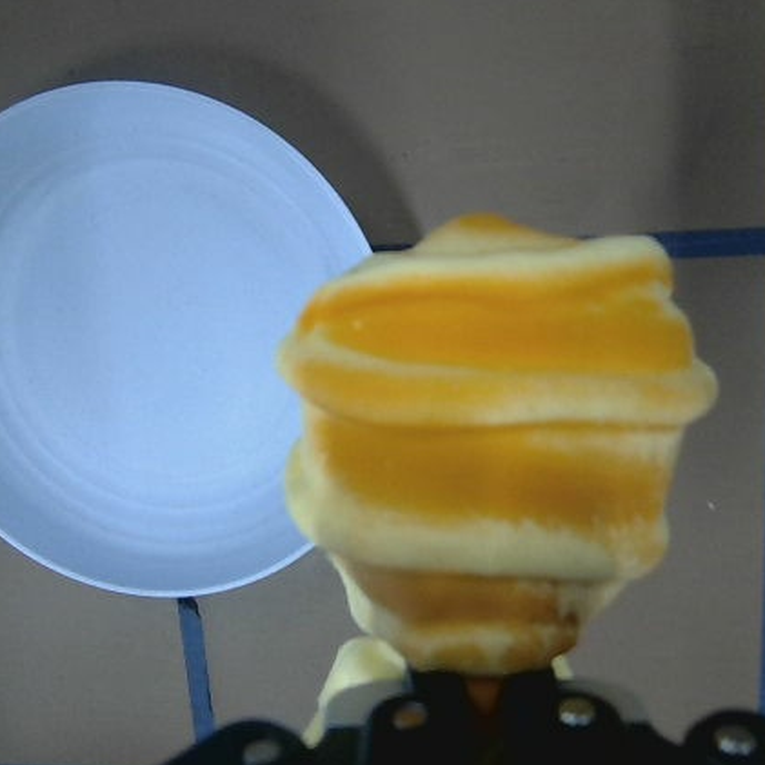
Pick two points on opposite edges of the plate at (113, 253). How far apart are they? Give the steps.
Actual size: about 19.9 cm
Opposite edges: (67, 575), (166, 86)
Size in pixels = sqrt((166 - 67)^2 + (575 - 86)^2) = 499 px
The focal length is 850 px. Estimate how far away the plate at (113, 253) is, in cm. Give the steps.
Distance = focal length * actual size / size in pixels = 850 * 19.9 / 499 = 33.9 cm
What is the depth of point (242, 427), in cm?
34.7
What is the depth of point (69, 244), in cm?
33.7
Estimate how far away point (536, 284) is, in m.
0.12
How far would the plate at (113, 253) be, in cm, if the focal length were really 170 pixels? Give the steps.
Distance = focal length * actual size / size in pixels = 170 * 19.9 / 499 = 6.8 cm
